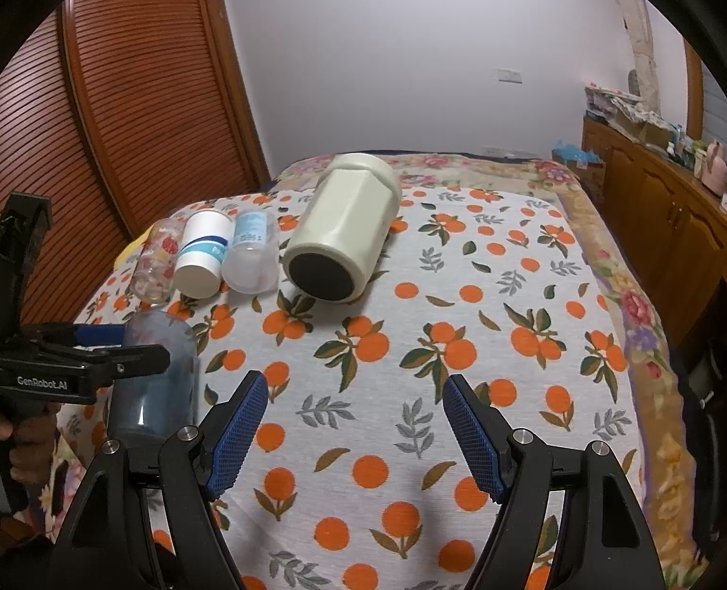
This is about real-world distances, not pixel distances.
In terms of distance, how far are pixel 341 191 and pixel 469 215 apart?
0.17 m

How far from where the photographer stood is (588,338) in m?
0.18

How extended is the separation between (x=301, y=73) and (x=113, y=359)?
229.2cm

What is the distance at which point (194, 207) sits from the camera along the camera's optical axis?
494 millimetres

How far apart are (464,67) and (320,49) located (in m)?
1.00

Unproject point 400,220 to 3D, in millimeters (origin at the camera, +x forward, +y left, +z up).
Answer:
(335, -44, 88)

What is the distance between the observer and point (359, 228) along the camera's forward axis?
0.725 feet

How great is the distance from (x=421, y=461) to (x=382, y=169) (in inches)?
9.69

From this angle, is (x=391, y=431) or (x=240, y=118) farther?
(x=240, y=118)

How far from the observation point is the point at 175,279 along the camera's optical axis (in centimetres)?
25.1

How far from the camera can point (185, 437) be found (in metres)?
0.07

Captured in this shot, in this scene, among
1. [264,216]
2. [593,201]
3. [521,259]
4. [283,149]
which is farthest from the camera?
[283,149]

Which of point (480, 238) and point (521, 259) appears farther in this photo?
point (480, 238)

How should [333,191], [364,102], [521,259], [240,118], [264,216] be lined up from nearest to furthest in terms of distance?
[333,191] < [521,259] < [264,216] < [240,118] < [364,102]

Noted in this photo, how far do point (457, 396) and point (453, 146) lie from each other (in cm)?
218.1

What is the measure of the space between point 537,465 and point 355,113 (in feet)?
7.39

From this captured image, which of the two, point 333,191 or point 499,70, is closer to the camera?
point 333,191

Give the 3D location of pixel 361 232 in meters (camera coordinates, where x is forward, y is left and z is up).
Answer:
(0.220, 0.002, 0.048)

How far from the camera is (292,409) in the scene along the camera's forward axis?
18.3 cm

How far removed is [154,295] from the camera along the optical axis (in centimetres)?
27.7

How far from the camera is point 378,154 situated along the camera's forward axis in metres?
1.35

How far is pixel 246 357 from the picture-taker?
218 mm

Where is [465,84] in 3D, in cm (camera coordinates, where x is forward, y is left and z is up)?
(150.2, -69.6, 141.6)
